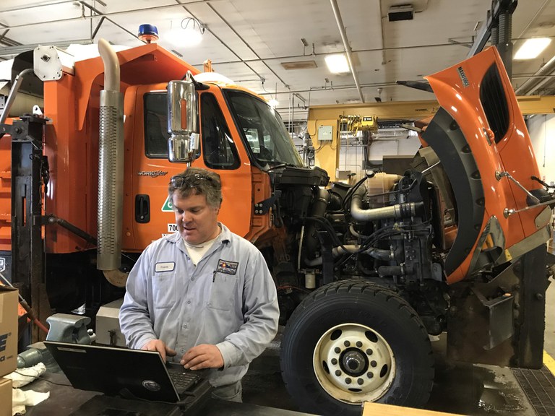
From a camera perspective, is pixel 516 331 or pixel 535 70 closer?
pixel 516 331

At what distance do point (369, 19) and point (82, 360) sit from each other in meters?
7.41

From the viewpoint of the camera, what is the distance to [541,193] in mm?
2785

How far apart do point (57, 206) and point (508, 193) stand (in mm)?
3398

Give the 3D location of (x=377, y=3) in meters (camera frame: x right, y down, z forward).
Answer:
(1.59, -3.26, 6.75)

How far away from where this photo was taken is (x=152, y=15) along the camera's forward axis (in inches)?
291

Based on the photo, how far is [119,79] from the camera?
11.3 feet

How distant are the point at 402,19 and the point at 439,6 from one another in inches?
23.6

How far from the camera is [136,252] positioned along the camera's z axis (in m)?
3.74

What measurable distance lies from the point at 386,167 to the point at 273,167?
38.1 inches

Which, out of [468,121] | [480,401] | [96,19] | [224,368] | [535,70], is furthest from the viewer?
[535,70]

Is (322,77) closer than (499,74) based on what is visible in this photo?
No

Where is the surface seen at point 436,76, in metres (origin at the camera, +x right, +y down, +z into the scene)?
(1.12, -0.93, 3.00)

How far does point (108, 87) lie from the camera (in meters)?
3.35

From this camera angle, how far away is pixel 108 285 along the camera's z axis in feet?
13.5

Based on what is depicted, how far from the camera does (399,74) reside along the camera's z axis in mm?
10586

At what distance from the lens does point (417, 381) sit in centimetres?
297

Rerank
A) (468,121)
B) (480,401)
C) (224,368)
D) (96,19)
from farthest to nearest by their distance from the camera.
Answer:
(96,19) > (480,401) > (468,121) > (224,368)

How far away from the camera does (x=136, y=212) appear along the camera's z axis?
143 inches

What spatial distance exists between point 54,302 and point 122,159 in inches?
58.5

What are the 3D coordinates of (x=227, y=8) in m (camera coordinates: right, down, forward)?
(-0.82, -3.33, 7.06)

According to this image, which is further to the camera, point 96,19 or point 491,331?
point 96,19

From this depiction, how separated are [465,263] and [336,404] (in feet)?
4.53
